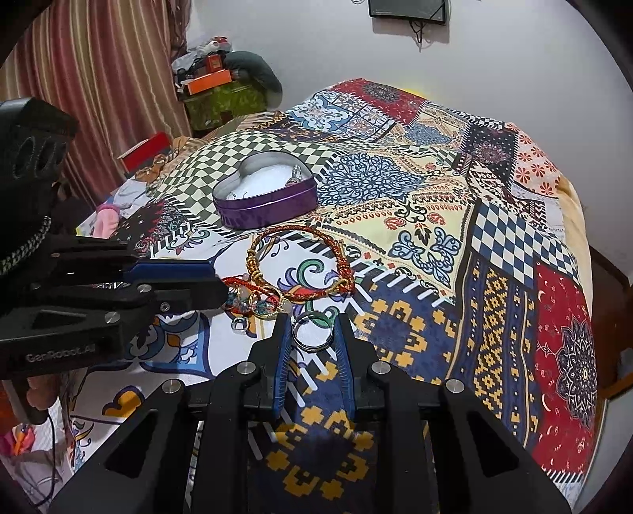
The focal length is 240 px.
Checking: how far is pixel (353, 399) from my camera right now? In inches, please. 2.6
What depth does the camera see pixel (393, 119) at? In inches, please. 19.7
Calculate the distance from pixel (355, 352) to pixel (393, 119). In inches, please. 23.4
